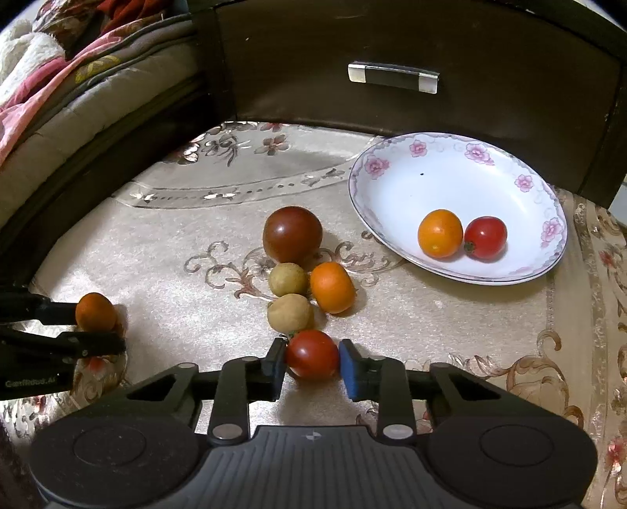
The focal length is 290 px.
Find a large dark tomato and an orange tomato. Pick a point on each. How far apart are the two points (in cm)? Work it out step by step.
Large dark tomato: pixel (291, 234), depth ≈ 18.8 cm
Orange tomato: pixel (331, 287), depth ≈ 17.1 cm
Gap in the image plane ≈ 4.2 cm
Depth gap = 18.8 - 17.1 = 1.7 cm
Distance = sqrt(gap in the image plane^2 + depth gap^2) = sqrt(4.2^2 + 1.7^2) = 4.5 cm
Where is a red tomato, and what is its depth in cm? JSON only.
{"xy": [484, 238], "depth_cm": 17.1}
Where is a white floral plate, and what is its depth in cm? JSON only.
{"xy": [410, 187], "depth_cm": 24.3}
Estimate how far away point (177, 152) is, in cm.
33.7
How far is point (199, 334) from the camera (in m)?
0.19
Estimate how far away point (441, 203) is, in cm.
22.8
